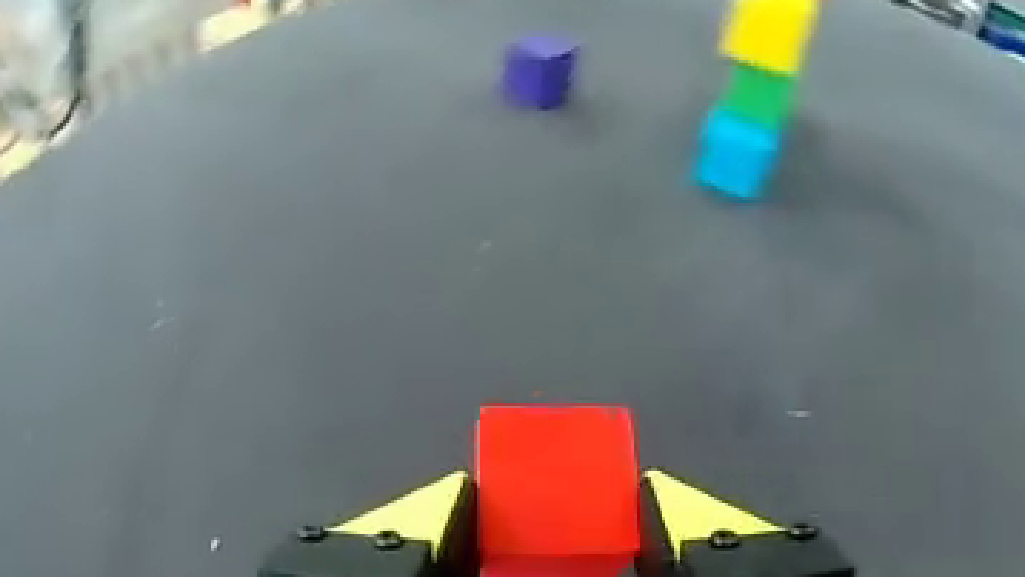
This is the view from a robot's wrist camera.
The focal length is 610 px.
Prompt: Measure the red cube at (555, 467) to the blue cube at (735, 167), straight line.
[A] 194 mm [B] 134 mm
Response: [A]

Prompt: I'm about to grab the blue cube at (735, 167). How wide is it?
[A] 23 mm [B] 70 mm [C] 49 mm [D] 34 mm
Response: [D]

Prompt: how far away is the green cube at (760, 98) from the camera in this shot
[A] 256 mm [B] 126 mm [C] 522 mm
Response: [A]

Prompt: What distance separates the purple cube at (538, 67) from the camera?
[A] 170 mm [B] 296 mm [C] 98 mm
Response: [B]

